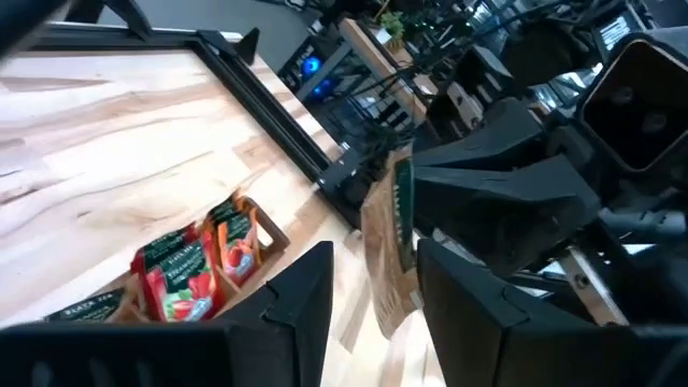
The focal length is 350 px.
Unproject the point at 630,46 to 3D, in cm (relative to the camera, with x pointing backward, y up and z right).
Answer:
(-14.5, 6.3, 12.0)

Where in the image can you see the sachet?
(384,263)

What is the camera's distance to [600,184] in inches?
6.03

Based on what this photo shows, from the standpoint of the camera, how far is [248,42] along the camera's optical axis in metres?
0.664

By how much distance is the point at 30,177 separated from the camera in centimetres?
29.2

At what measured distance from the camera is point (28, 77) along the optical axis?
1.120ft

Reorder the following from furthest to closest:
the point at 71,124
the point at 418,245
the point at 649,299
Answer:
the point at 71,124 > the point at 649,299 > the point at 418,245

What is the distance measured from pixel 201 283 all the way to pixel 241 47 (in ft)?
1.723

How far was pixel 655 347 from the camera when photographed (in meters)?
0.035

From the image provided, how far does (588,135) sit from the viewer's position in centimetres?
15.9

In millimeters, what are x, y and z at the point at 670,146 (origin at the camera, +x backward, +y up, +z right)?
(-137, 20, 129)

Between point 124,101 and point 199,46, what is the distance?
0.217 meters

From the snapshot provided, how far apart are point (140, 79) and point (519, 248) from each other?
49.1 cm

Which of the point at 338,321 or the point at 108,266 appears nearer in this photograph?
the point at 108,266

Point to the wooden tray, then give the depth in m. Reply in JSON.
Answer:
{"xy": [266, 225], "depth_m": 0.374}

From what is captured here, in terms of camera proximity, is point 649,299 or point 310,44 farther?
point 310,44

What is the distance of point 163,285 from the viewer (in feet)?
0.826

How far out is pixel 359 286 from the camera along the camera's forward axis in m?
0.536

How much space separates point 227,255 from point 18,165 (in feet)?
0.613
